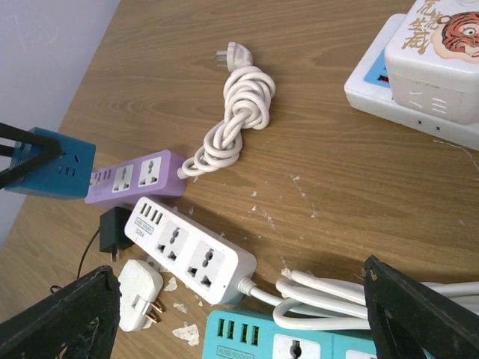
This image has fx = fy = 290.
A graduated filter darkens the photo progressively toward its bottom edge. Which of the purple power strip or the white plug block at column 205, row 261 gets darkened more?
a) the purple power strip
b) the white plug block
b) the white plug block

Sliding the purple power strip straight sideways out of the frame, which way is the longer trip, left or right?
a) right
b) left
a) right

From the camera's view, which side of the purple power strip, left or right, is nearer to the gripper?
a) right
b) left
a) right

